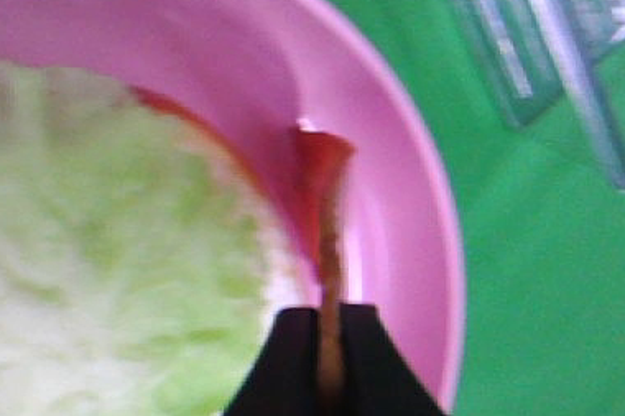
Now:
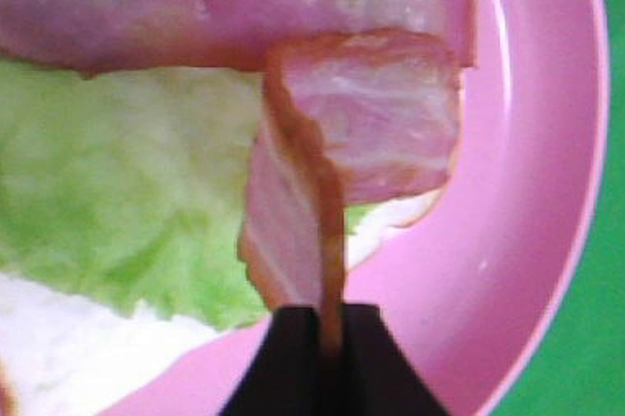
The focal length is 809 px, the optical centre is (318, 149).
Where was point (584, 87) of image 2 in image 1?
[435, 277]
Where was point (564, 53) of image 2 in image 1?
[415, 243]
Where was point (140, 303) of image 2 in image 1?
out of view
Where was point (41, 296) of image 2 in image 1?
out of view
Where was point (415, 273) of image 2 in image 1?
out of view
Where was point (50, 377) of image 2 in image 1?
out of view
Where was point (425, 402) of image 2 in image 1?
on the gripper
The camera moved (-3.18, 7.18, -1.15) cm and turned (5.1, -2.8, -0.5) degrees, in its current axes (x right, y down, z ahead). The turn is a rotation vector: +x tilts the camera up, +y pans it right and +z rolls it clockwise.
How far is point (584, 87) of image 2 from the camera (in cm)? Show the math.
Match in image 1: (435, 277)
Lens distortion: small
Corrected for the turn = (435, 277) rotated by (-5.1, 2.8, 0.5) degrees = (477, 355)
Parallax in y = 355 - 87 = 268 px
Pixels from centre = 355 - 149 = 206 px
Depth = (focal length · move down - pixels from centre · move ahead) / parallax = (809 · 7.18 - 206 · (-1.15)) / 268 = (5808.62 - (-236.9)) / 268 = 6045.52 / 268 = 22.6 cm
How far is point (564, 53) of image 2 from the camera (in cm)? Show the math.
Match in image 1: (415, 243)
Lens distortion: small
Corrected for the turn = (415, 243) rotated by (-5.1, 2.8, 0.5) degrees = (456, 319)
Parallax in y = 319 - 53 = 266 px
Pixels from centre = 319 - 149 = 170 px
Depth = (focal length · move down - pixels from centre · move ahead) / parallax = (809 · 7.18 - 170 · (-1.15)) / 266 = (5808.62 - (-195.5)) / 266 = 6004.12 / 266 = 22.6 cm
